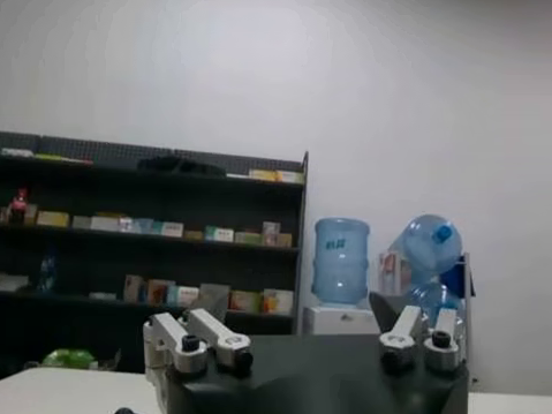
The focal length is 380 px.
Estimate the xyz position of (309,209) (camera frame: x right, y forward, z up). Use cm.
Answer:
(18.6, 209.7, -1.3)

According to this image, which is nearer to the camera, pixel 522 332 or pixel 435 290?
pixel 435 290

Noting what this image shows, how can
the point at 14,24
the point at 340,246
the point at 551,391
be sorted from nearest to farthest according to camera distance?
the point at 340,246, the point at 551,391, the point at 14,24

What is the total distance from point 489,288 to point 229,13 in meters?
2.197

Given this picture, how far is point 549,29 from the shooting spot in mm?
2374

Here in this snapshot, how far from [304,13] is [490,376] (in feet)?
7.648

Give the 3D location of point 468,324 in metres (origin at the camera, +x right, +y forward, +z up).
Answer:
(0.870, 1.675, -0.531)

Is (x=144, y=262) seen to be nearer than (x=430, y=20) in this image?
Yes

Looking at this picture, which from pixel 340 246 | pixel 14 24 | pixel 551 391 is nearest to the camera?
pixel 340 246

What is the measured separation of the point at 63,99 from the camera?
2.140m

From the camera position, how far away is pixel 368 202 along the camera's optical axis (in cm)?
211.7

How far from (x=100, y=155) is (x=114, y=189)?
21.0 cm

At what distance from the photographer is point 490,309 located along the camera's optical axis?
6.700 feet

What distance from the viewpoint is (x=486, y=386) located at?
6.449 ft

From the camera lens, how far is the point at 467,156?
2.193 metres

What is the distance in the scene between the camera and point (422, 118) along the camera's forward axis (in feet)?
7.294

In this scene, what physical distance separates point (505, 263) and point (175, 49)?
226.1 centimetres

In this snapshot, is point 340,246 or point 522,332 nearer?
point 340,246

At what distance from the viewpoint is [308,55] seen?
7.422 ft

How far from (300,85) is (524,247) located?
159.5 centimetres

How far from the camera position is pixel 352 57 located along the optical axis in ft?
7.461

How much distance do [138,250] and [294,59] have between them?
4.611ft

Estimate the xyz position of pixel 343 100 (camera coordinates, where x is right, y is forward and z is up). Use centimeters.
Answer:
(40.1, 222.1, 62.3)
